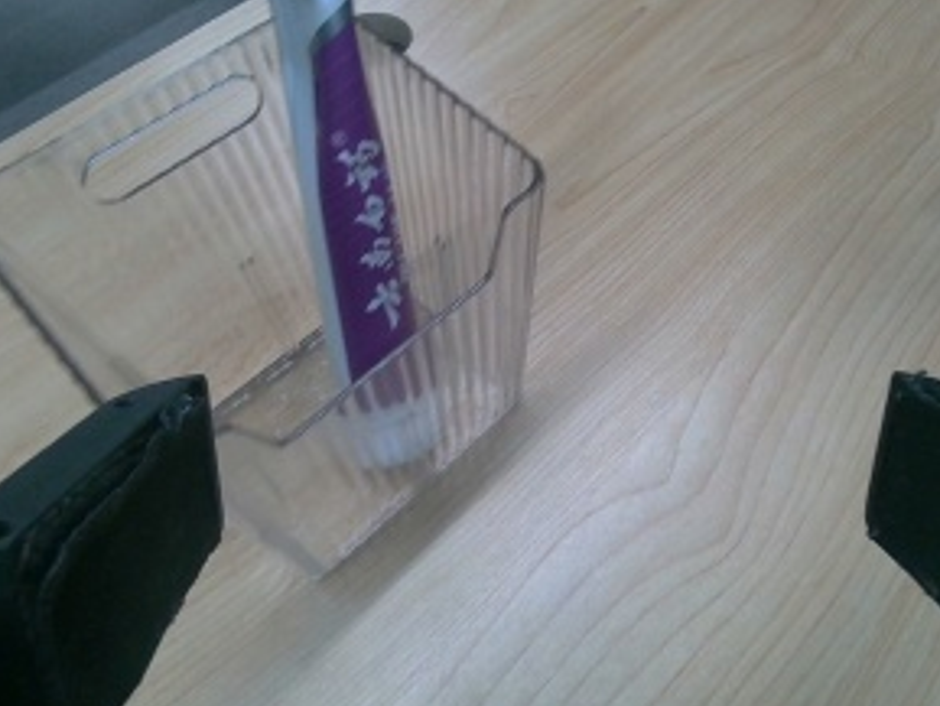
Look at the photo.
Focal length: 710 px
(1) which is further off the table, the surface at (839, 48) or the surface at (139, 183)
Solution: surface at (139, 183)
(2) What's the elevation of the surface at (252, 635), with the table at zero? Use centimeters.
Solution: 0.0
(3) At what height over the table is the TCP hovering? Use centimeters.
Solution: 12.4
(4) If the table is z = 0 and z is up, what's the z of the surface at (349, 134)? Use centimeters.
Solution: 10.7
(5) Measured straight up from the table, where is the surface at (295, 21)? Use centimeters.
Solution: 12.9
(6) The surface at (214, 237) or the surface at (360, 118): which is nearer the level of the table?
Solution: surface at (214, 237)
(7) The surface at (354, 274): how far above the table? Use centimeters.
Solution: 7.4
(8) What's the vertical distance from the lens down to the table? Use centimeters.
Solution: 22.3
